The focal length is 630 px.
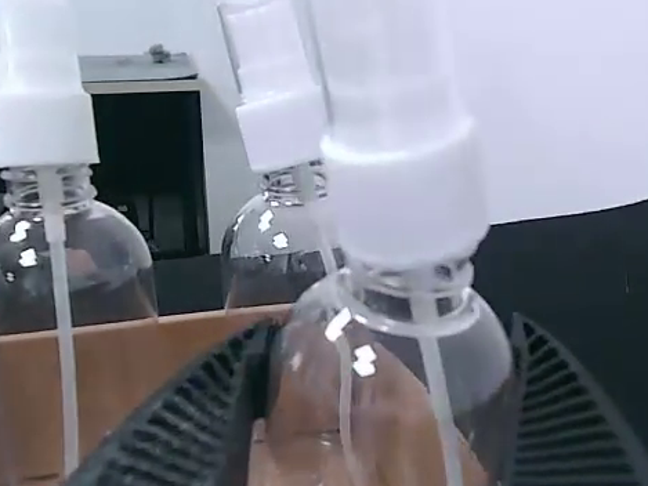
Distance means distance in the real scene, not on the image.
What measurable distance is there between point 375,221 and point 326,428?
0.04 metres

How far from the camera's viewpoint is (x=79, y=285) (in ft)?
0.52

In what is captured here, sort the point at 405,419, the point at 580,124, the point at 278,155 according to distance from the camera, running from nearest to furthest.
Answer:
the point at 405,419 < the point at 278,155 < the point at 580,124

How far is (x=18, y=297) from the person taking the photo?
156 mm

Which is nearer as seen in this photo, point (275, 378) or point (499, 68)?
point (275, 378)

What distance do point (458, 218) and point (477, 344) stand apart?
24 mm

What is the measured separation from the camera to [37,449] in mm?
182

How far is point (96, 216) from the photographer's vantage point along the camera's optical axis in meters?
0.16

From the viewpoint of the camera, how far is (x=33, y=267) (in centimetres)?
15.4

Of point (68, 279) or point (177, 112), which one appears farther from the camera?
point (177, 112)

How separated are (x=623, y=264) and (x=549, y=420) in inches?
10.34

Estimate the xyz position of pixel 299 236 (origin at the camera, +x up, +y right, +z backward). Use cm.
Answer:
(0.2, -0.6, -16.2)

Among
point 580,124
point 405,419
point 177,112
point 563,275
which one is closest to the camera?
point 405,419

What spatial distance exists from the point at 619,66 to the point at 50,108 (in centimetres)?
57.8

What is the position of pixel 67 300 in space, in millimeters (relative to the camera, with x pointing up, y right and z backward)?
(-14, -63, -157)

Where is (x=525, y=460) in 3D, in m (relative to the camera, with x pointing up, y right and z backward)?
(-0.030, 0.028, -0.088)

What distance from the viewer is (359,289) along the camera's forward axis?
0.312 ft

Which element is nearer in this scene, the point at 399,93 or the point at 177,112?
the point at 399,93

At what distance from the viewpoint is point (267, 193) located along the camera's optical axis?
0.17 meters

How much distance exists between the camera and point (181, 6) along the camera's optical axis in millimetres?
1636

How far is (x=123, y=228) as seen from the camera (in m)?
0.17

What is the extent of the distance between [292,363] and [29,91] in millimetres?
89
